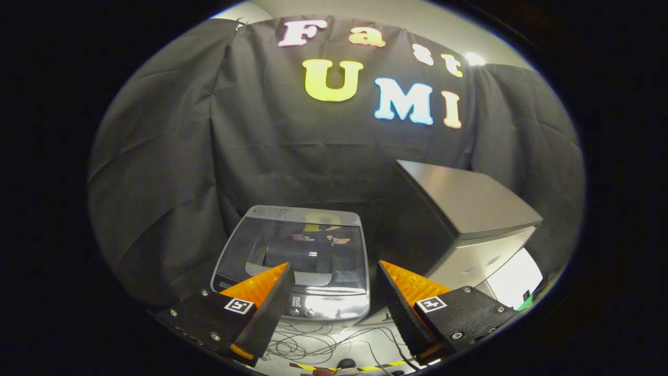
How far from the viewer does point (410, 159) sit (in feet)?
3.02

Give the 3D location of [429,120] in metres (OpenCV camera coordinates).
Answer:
(0.547, -0.507, 0.823)

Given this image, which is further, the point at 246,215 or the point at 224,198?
the point at 224,198

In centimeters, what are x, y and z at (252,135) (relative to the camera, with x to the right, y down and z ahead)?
(-41.0, -33.0, 70.9)

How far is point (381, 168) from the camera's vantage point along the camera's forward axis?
926 millimetres

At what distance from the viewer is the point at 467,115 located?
2.654 ft

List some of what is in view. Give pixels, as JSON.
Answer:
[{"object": "small silver glass-lidded washing machine", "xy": [300, 261]}]

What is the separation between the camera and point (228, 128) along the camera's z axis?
2.070ft

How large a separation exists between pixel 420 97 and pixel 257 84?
2.947 feet

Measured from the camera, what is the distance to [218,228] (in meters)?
0.71

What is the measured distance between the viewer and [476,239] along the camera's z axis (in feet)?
0.60

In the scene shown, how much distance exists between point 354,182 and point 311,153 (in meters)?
0.30

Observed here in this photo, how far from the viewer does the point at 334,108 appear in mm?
769

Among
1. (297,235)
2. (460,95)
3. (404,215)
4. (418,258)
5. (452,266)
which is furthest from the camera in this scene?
(460,95)

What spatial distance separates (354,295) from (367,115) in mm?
888

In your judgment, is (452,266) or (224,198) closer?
(452,266)

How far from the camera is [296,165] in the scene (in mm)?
851

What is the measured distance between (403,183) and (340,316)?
368mm
